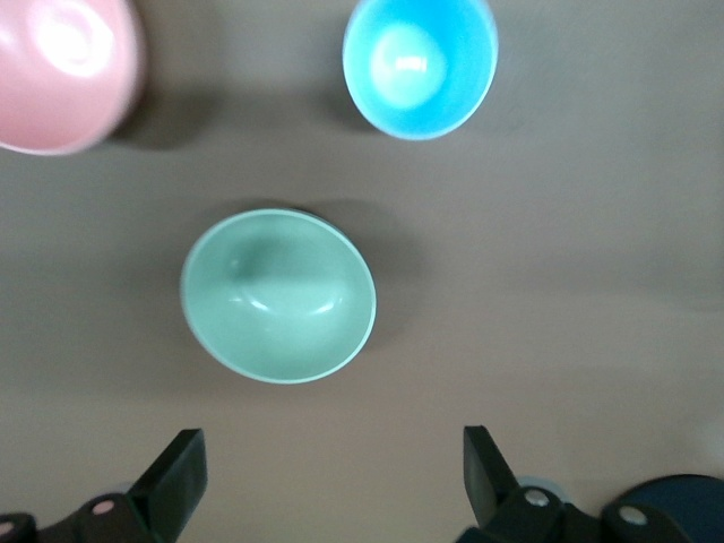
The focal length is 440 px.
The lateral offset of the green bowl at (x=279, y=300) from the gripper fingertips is 0.056 m to the left.
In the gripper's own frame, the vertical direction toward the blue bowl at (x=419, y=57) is up.
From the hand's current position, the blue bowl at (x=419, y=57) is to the right.
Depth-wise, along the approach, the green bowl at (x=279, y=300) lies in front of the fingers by 0.195 m.
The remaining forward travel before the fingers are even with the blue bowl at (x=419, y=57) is 0.143 m.
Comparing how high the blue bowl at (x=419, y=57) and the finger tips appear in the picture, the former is higher.
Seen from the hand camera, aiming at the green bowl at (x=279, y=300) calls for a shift up.
